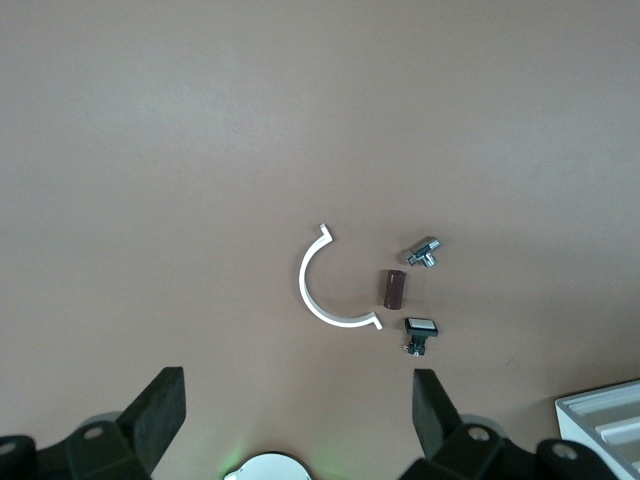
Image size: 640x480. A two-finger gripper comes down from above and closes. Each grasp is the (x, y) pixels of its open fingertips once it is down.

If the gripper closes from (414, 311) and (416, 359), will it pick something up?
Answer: Yes

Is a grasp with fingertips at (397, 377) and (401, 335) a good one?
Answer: No

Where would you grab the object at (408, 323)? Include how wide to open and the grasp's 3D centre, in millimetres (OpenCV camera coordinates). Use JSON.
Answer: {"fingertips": [[412, 356], [422, 314]], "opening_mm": 78, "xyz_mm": [161, 158, 666]}

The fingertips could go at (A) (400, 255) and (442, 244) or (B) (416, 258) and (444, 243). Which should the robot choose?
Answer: A

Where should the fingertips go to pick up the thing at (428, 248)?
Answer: [[415, 239], [431, 269]]

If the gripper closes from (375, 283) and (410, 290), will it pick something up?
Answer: Yes

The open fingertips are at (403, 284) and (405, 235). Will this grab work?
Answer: No

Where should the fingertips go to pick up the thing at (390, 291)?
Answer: [[379, 286], [407, 289]]

